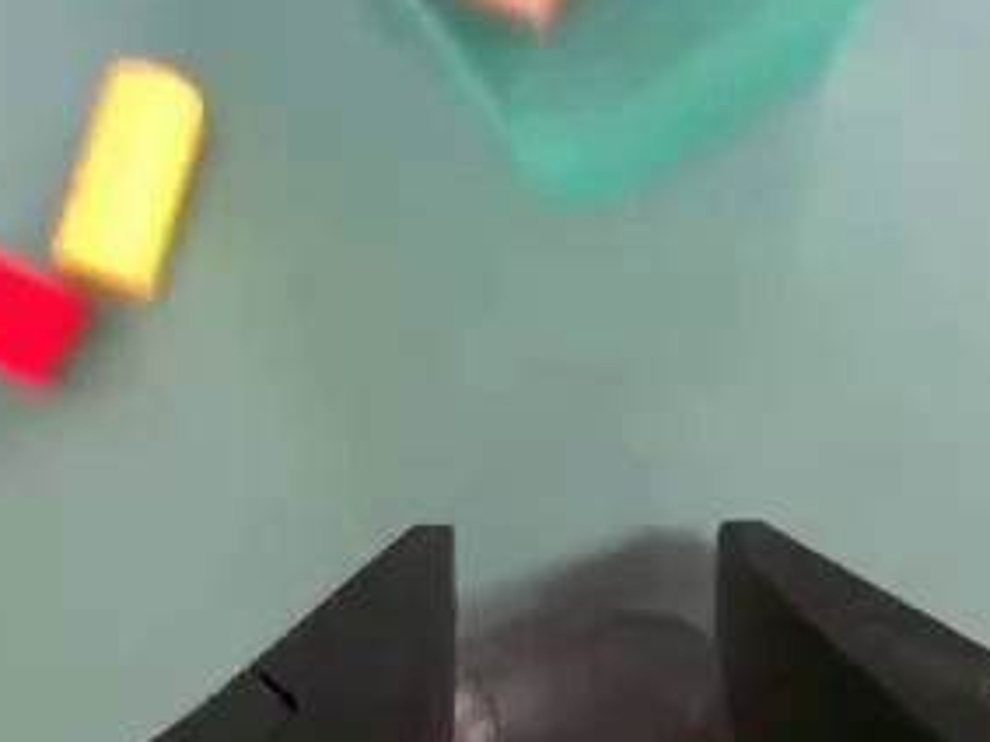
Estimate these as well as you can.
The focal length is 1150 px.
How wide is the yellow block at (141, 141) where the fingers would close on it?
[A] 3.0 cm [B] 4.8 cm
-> A
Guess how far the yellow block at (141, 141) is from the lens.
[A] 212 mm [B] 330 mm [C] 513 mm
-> B
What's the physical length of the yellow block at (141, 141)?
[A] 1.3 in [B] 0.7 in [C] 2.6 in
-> C
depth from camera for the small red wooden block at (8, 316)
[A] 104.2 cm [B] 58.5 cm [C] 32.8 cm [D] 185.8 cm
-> C
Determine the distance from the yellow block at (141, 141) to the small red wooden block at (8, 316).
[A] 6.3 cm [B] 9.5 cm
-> A
